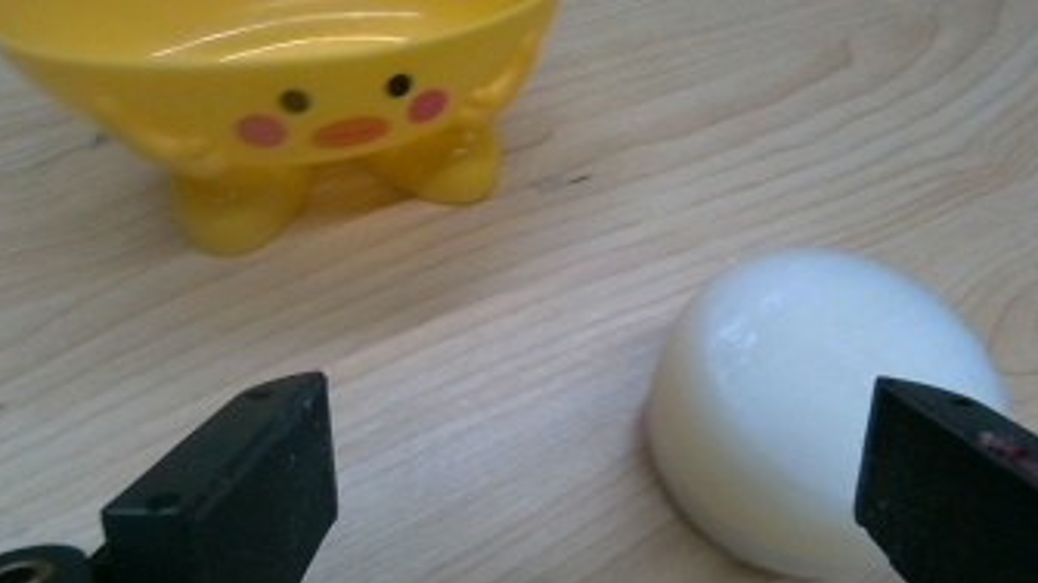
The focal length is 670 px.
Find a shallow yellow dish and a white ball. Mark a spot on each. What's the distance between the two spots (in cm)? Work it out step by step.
Shallow yellow dish: pixel (249, 88), depth ≈ 12.7 cm
White ball: pixel (810, 320), depth ≈ 12.8 cm
Difference across the image ≈ 11.6 cm
Depth difference = 12.8 - 12.7 = 0.1 cm
Total distance = √(difference across the image² + depth difference²) = √(11.6² + 0.1²) = 11.6 cm
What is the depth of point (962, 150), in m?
0.224
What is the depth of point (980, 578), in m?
0.071
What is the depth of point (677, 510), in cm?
14.6
